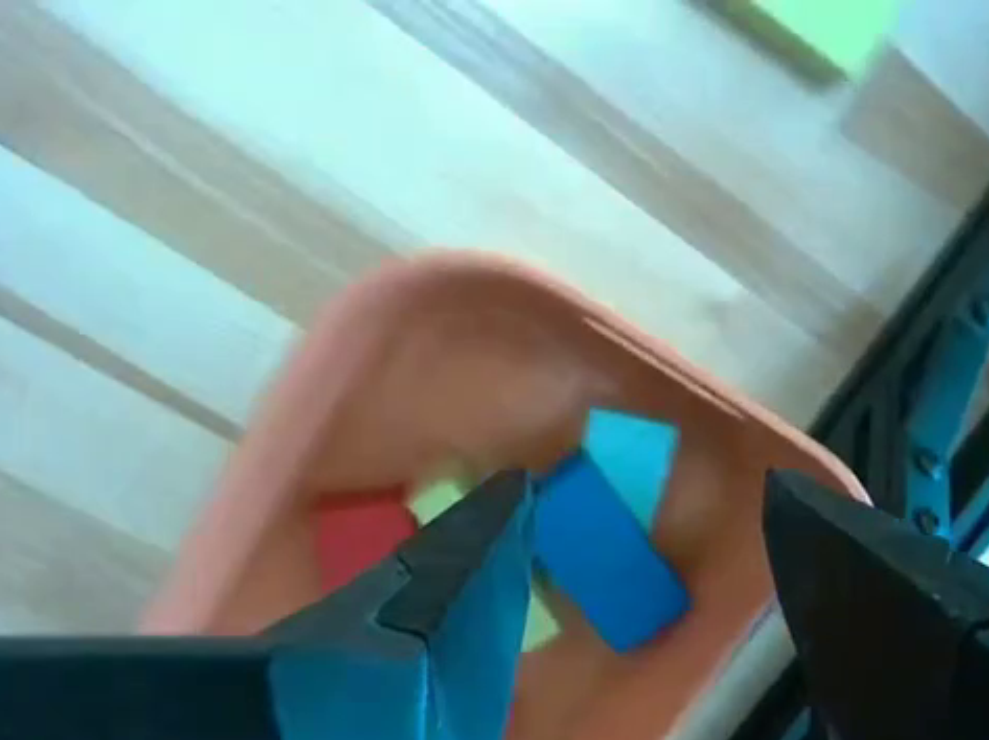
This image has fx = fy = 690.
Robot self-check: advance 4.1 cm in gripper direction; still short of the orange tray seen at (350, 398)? Yes.
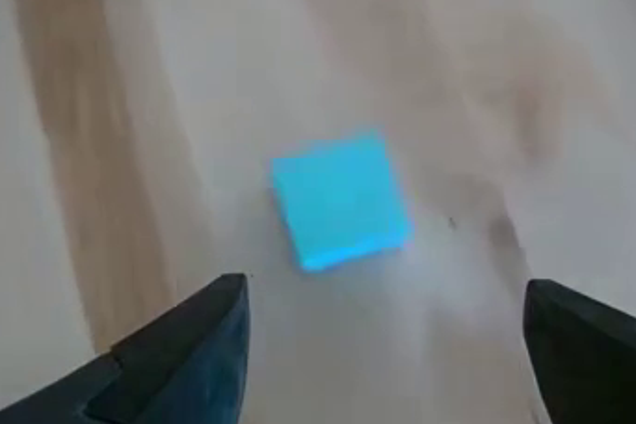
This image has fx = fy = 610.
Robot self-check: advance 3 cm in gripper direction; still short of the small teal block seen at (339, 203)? Yes.
